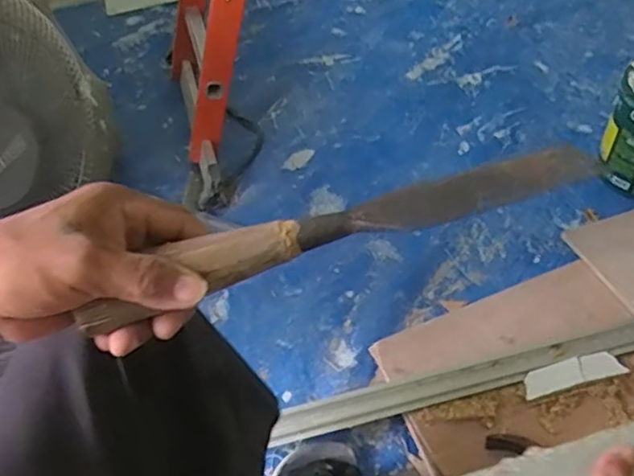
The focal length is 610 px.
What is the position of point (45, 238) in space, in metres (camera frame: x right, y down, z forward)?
(-0.138, 0.000, 0.310)

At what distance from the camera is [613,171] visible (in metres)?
1.179

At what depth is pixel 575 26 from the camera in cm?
162.3

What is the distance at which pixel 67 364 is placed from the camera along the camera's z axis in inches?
16.83

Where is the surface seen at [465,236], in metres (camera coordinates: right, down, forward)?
(0.278, -0.002, 1.144)

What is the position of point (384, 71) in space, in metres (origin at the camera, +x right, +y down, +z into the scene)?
(0.168, -0.416, 1.530)

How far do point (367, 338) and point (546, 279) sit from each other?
1.032 feet

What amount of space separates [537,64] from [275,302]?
0.931m

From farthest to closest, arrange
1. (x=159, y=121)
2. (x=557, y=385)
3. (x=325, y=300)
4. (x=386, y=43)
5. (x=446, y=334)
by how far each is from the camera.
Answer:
(x=386, y=43), (x=159, y=121), (x=325, y=300), (x=446, y=334), (x=557, y=385)

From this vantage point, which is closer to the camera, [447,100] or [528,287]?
[528,287]

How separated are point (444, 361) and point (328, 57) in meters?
0.938

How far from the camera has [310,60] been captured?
1560mm

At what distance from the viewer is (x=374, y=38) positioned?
1.647 metres

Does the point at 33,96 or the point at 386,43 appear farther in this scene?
the point at 386,43

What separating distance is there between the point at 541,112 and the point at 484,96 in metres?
0.134

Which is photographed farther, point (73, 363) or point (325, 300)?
point (325, 300)

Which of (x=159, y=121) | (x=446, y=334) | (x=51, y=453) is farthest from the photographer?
(x=159, y=121)

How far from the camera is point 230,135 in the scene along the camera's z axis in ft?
4.559

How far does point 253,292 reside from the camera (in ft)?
3.556

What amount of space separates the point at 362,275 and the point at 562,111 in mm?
668

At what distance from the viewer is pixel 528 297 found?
989mm

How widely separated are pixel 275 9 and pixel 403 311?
1.110 metres

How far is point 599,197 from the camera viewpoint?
3.898ft
